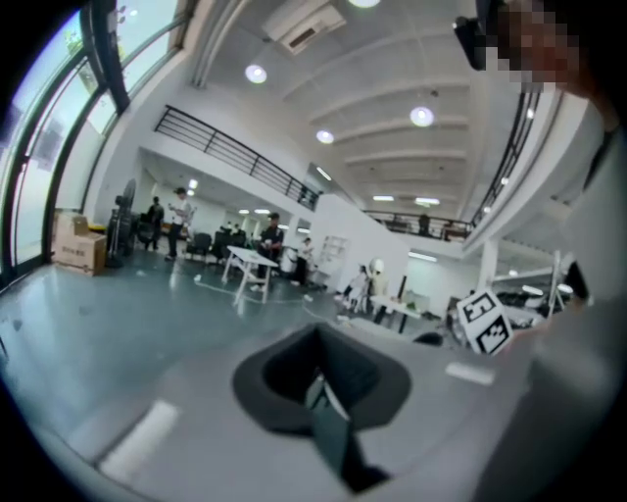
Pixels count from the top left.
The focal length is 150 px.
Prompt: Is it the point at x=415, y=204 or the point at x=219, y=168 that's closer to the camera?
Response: the point at x=219, y=168

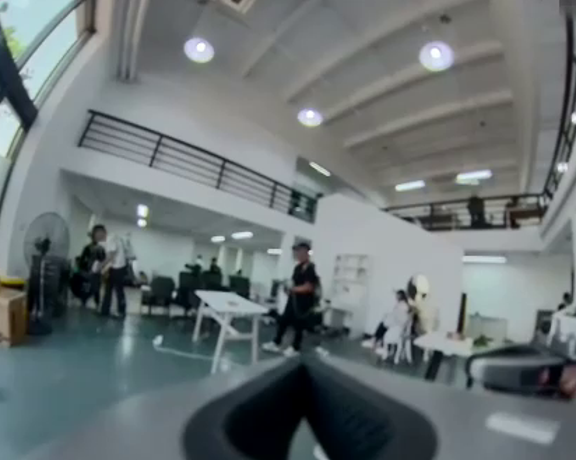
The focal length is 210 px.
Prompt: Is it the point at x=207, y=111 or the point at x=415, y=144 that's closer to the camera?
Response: the point at x=207, y=111

